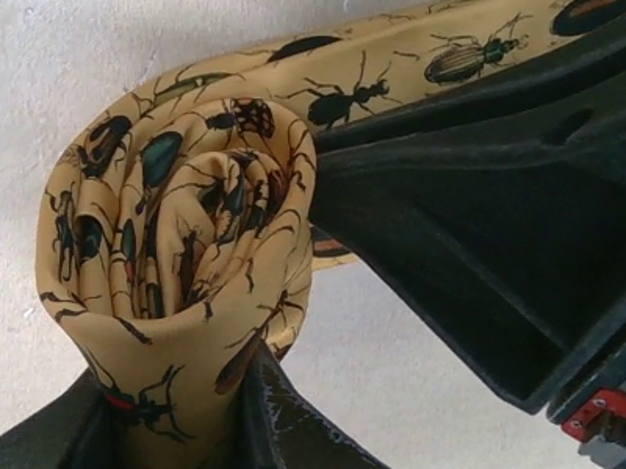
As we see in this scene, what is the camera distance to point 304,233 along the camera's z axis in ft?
0.424

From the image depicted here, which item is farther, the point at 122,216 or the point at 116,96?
the point at 116,96

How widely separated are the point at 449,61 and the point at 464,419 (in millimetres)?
136

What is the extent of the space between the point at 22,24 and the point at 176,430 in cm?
11.3

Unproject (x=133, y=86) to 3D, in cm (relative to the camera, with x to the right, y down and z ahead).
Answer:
(-4.9, -4.0, 17.7)

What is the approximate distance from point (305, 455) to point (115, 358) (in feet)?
0.127

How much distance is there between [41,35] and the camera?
0.545 ft

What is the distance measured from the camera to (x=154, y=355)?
106 millimetres

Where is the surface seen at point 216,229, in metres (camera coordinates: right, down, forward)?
(-0.019, -0.001, 0.128)

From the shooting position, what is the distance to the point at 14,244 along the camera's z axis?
186 millimetres

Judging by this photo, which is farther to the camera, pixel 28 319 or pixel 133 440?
pixel 28 319

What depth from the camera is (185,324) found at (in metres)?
0.105

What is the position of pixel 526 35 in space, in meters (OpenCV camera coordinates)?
(0.055, -0.052, 0.184)

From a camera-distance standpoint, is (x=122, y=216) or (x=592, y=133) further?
(x=122, y=216)

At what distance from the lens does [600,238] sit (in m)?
0.126

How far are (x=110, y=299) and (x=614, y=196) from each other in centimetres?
8.8

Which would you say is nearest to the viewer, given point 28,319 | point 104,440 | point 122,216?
point 104,440

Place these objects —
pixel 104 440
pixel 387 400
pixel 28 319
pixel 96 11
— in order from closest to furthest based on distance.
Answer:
pixel 104 440
pixel 96 11
pixel 28 319
pixel 387 400

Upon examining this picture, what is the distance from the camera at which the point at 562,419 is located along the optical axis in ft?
0.481

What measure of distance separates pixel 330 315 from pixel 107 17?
4.50 inches

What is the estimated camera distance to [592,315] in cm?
13.1

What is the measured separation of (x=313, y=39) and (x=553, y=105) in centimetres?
7.4

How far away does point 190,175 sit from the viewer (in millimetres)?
132
